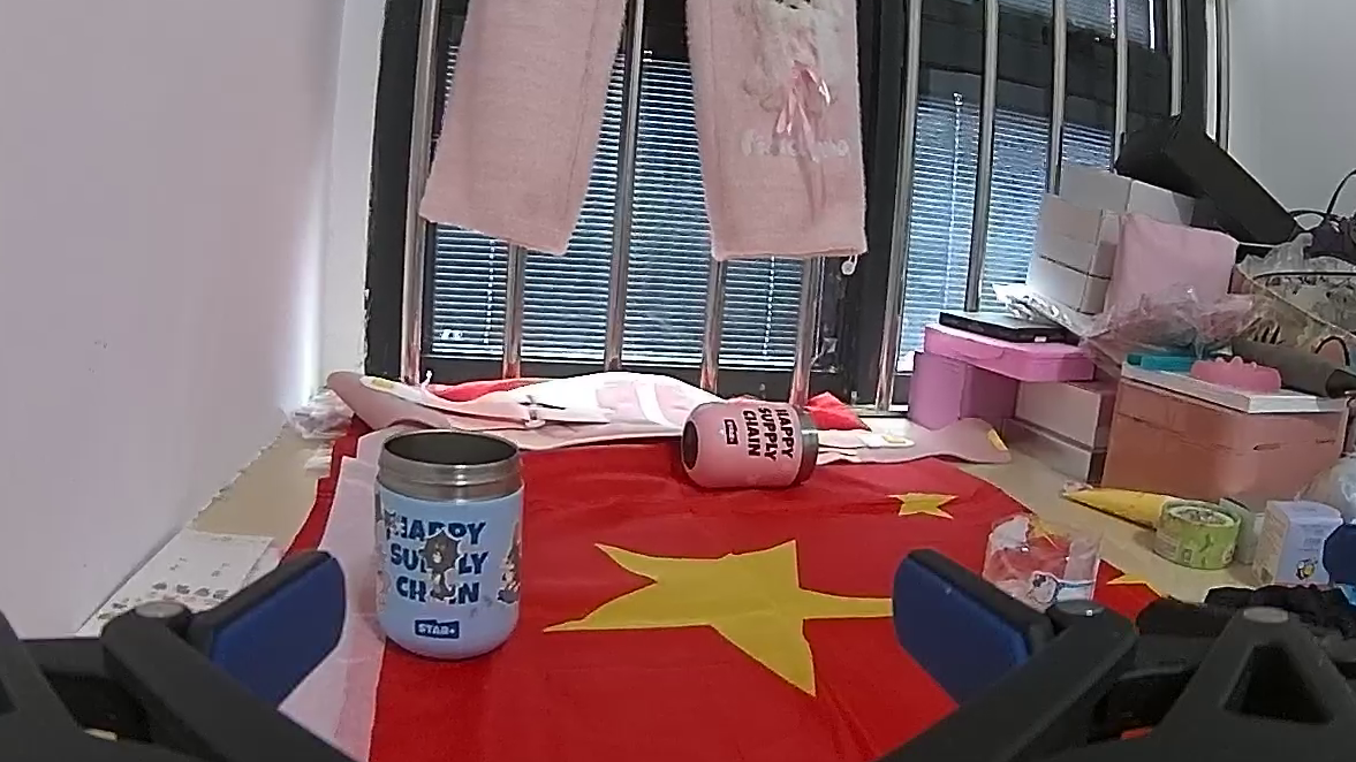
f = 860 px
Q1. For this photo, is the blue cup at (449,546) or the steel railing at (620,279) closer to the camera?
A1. The blue cup

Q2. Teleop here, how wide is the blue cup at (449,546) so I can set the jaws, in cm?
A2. 8.0 cm

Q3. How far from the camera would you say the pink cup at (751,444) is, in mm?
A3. 804 mm

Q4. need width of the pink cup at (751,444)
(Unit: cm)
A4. 8.4 cm

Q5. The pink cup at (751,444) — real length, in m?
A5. 0.133 m

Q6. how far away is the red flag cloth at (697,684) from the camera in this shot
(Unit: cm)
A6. 43.5 cm

